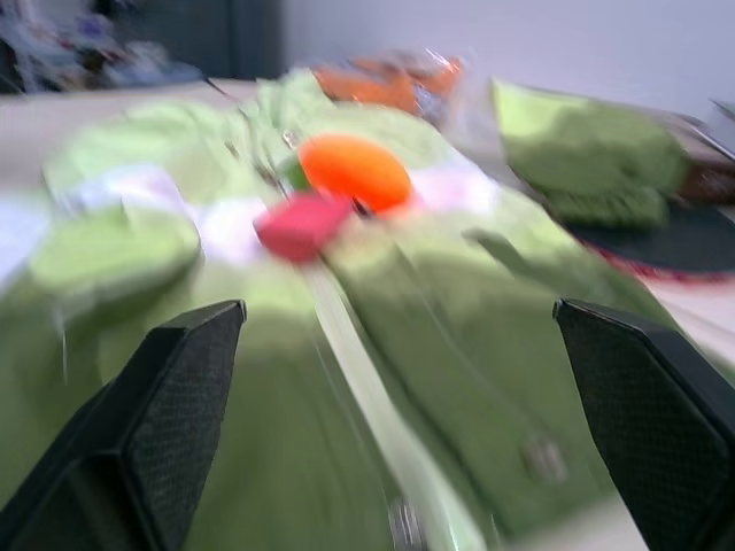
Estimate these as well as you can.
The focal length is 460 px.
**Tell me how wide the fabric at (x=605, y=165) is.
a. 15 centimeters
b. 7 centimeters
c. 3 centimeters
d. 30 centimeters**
a

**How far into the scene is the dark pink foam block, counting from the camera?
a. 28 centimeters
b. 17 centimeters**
a

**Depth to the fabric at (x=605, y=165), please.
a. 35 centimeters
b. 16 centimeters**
a

